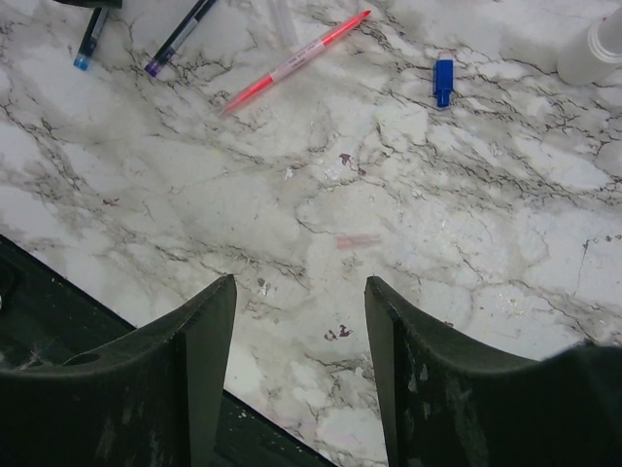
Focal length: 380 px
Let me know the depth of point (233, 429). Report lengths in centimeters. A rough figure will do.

31 cm

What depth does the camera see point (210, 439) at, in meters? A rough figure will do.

0.11 m

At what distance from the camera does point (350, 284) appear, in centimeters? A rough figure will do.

30 cm

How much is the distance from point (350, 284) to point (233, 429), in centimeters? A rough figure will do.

15 cm

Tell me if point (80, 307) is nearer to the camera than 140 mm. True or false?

False

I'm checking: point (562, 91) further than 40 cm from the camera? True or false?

False

